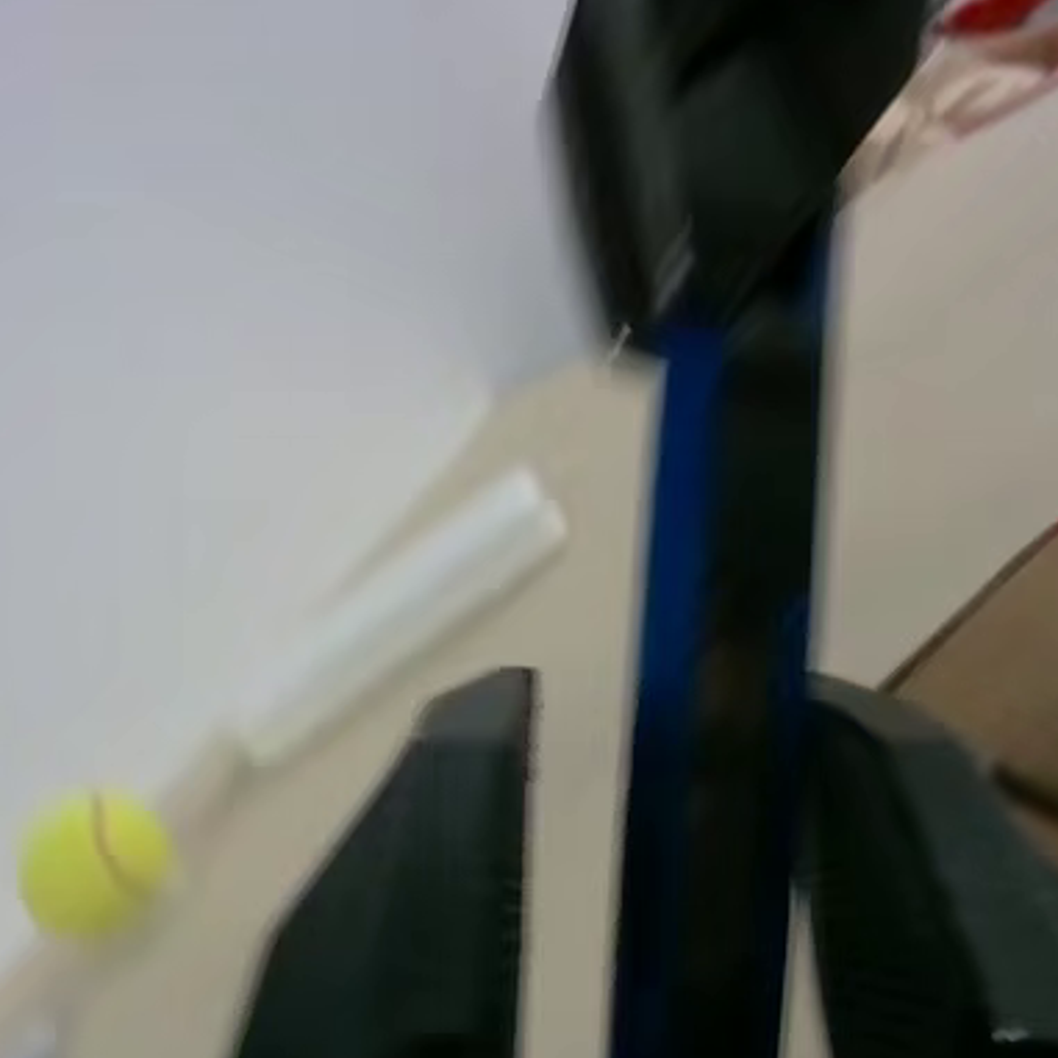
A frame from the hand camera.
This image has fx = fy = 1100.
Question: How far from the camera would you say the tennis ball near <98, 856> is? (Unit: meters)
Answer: Approx. 0.474 m.

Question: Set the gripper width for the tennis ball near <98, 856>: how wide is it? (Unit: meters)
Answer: Approx. 0.065 m.

